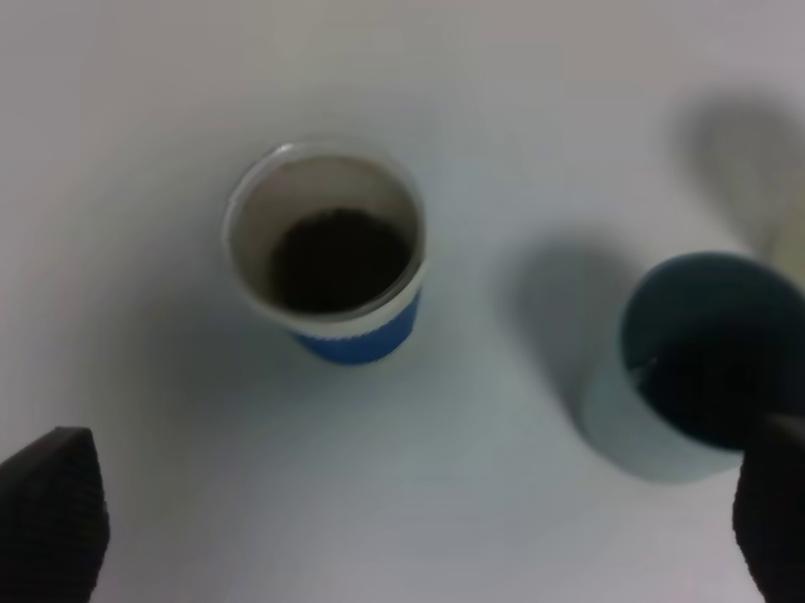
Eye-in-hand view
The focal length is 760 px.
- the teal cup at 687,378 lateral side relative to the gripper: right
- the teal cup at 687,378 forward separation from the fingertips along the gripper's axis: 8 inches
